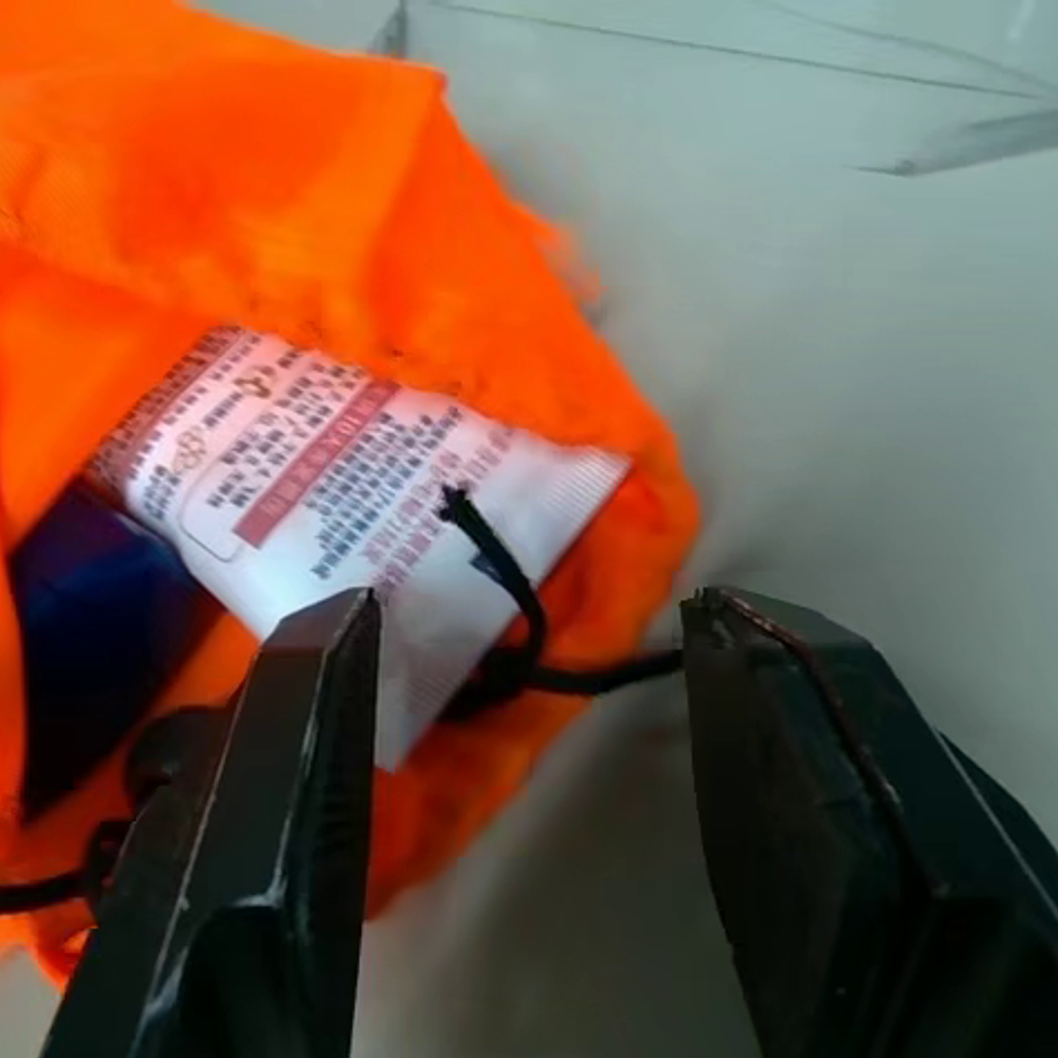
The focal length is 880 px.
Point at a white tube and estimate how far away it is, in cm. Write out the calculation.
Position in the image: (371, 501)
Edge pixels: (183, 364), (511, 619)
Size in pixels = sqrt((511 - 183)^2 + (619 - 364)^2) = 415 px
True size: about 5.5 cm
Distance = focal length * true size / size in pixels = 880 * 5.5 / 415 = 11.7 cm
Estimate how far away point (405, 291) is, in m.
0.105
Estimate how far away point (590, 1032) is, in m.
0.085
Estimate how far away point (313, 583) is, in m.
0.108
